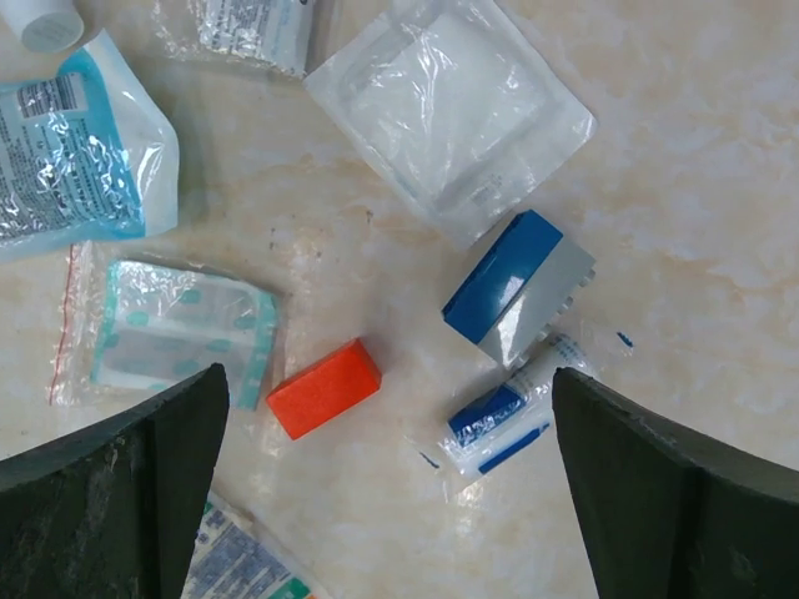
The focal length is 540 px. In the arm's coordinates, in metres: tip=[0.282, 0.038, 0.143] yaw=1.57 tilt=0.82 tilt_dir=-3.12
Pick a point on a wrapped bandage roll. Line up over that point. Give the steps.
Wrapped bandage roll: at (504, 412)
Going straight down, the gripper lands at: (398, 330)
Gap right in the picture ≈ 0.050 m
Gap up in the picture ≈ -0.035 m
Picture right, in the arm's axes = (cos(yaw), sin(yaw)) = (cos(1.57), sin(1.57)) = (0.001, 1.000)
Picture up, in the arm's axes = (-sin(yaw), cos(yaw)) = (-1.000, 0.001)
Move = gap right * picture right + gap up * picture up = 0.050 * (0.001, 1.000) + (-0.035) * (-1.000, 0.001) = (0.035, 0.050) m
Goal = tip + move = (0.282, 0.038) + (0.035, 0.050) = (0.317, 0.088) m
Length of the move = sqrt(0.035^2 + 0.050^2) = 0.061 m
Lined up already (within 0.02 m)? 0.061 >= 0.02, so no
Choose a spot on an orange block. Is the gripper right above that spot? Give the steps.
Orange block: at (325, 389)
Going straight down, the gripper lands at: (398, 330)
Gap right in the picture ≈ -0.035 m
Gap up in the picture ≈ -0.026 m
Picture right, in the arm's axes = (cos(yaw), sin(yaw)) = (cos(1.57), sin(1.57)) = (0.001, 1.000)
Picture up, in the arm's axes = (-sin(yaw), cos(yaw)) = (-1.000, 0.001)
Move = gap right * picture right + gap up * picture up = -0.035 * (0.001, 1.000) + (-0.026) * (-1.000, 0.001) = (0.026, -0.035) m
Goal = tip + move = (0.282, 0.038) + (0.026, -0.035) = (0.308, 0.003) m
Length of the move = sqrt(0.026^2 + (-0.035)^2) = 0.044 m
Lined up (within 0.02 m)? 0.044 >= 0.02, so no
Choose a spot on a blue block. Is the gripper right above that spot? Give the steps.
Blue block: at (517, 286)
Going straight down, the gripper lands at: (398, 330)
Gap right in the picture ≈ 0.053 m
Gap up in the picture ≈ 0.024 m
Picture right, in the arm's axes = (cos(yaw), sin(yaw)) = (cos(1.57), sin(1.57)) = (0.001, 1.000)
Picture up, in the arm's axes = (-sin(yaw), cos(yaw)) = (-1.000, 0.001)
Move = gap right * picture right + gap up * picture up = 0.053 * (0.001, 1.000) + 0.024 * (-1.000, 0.001) = (-0.024, 0.053) m
Goal = tip + move = (0.282, 0.038) + (-0.024, 0.053) = (0.258, 0.091) m
Length of the move = sqrt((-0.024)^2 + 0.053^2) = 0.058 m
Lined up (within 0.02 m)? 0.058 >= 0.02, so no
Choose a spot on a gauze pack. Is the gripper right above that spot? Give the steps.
Gauze pack: at (448, 110)
Going straight down, the gripper lands at: (398, 330)
Gap right in the picture ≈ 0.023 m
Gap up in the picture ≈ 0.105 m
Picture right, in the arm's axes = (cos(yaw), sin(yaw)) = (cos(1.57), sin(1.57)) = (0.001, 1.000)
Picture up, in the arm's axes = (-sin(yaw), cos(yaw)) = (-1.000, 0.001)
Move = gap right * picture right + gap up * picture up = 0.023 * (0.001, 1.000) + 0.105 * (-1.000, 0.001) = (-0.105, 0.023) m
Goal = tip + move = (0.282, 0.038) + (-0.105, 0.023) = (0.177, 0.061) m
Length of the move = sqrt((-0.105)^2 + 0.023^2) = 0.107 m
Lined up (within 0.02 m)? 0.107 >= 0.02, so no
